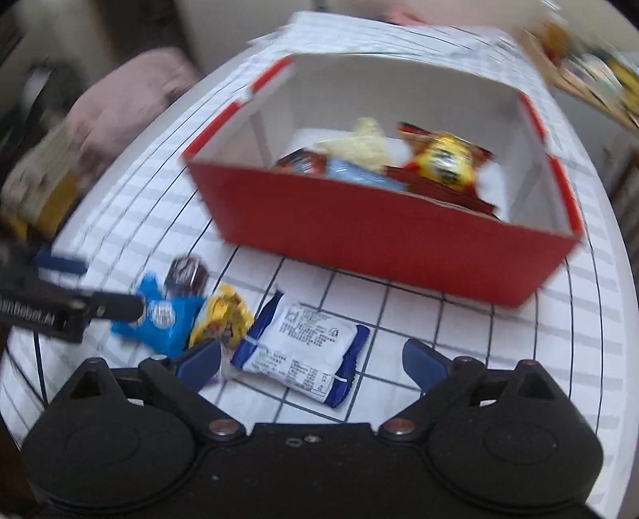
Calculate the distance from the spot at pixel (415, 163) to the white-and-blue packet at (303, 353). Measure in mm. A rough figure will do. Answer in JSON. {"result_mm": 184}
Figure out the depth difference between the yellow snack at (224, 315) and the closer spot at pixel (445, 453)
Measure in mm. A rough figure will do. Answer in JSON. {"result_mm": 148}
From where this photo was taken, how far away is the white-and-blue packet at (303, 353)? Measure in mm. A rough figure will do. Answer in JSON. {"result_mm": 196}
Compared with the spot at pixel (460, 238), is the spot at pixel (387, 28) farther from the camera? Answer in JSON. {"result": true}
